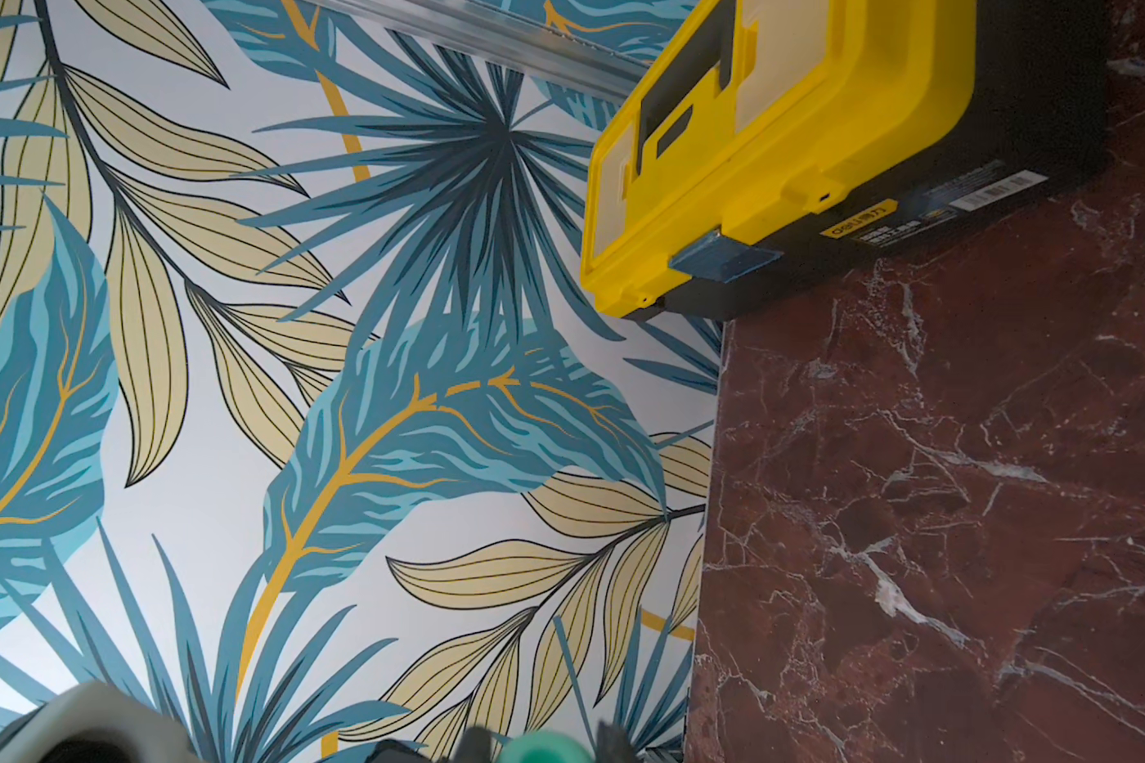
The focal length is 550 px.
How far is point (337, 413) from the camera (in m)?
0.55
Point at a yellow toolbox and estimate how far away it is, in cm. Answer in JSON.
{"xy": [788, 126], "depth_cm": 28.7}
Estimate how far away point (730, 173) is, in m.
0.33
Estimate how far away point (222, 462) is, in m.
0.52
